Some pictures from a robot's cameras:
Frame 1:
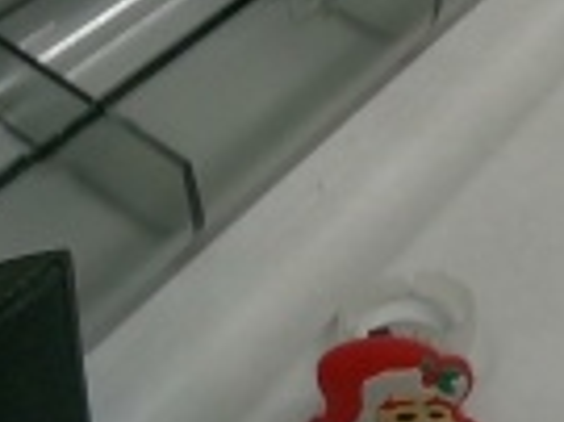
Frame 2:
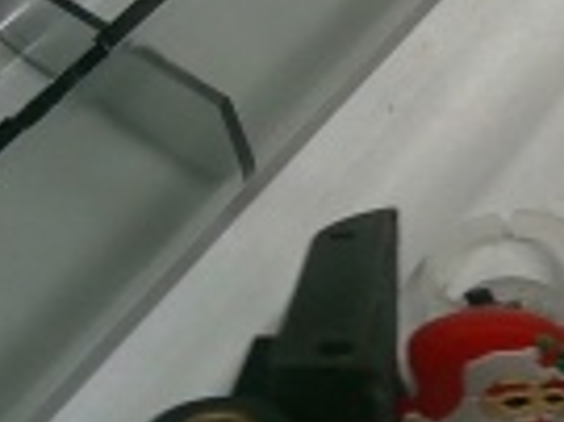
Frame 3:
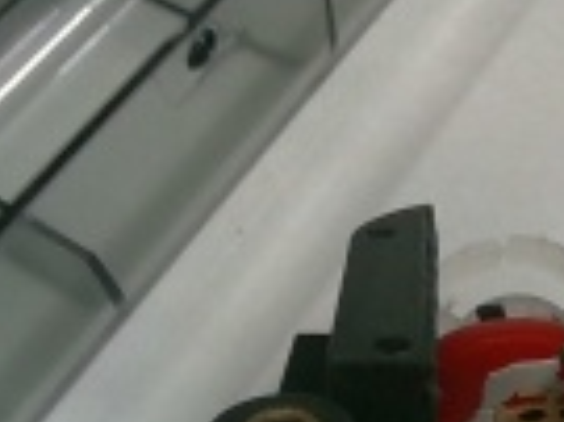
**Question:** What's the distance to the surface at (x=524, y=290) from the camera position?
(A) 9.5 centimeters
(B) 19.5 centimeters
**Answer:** (A) 9.5 centimeters

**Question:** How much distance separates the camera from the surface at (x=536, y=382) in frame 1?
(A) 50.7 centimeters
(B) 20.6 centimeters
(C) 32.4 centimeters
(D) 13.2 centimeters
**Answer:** (D) 13.2 centimeters

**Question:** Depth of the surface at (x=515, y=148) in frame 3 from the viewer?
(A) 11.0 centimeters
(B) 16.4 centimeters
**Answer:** (B) 16.4 centimeters

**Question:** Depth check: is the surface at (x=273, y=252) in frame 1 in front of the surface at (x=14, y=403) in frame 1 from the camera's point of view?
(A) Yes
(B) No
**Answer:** (B) No

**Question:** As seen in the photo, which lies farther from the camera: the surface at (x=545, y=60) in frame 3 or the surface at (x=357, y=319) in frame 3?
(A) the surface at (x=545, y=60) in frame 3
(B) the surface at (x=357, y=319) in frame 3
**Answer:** (A) the surface at (x=545, y=60) in frame 3

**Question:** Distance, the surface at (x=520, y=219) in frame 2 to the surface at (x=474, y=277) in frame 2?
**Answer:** 1.0 centimeters

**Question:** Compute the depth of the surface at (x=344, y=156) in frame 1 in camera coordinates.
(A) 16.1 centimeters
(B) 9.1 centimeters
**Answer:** (A) 16.1 centimeters

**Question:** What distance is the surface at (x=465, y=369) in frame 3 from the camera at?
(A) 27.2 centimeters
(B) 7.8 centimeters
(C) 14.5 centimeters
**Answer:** (B) 7.8 centimeters

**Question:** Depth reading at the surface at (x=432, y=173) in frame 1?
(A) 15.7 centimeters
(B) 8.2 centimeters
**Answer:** (A) 15.7 centimeters

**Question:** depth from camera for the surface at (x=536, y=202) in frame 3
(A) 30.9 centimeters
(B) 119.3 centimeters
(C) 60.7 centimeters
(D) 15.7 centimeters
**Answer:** (D) 15.7 centimeters

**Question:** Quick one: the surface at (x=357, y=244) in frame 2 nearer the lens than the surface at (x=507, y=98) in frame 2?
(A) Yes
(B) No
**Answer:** (A) Yes

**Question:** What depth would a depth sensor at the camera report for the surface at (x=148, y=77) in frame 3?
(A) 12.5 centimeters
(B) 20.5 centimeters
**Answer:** (A) 12.5 centimeters

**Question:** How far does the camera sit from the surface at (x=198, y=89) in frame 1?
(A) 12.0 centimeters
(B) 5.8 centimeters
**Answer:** (A) 12.0 centimeters

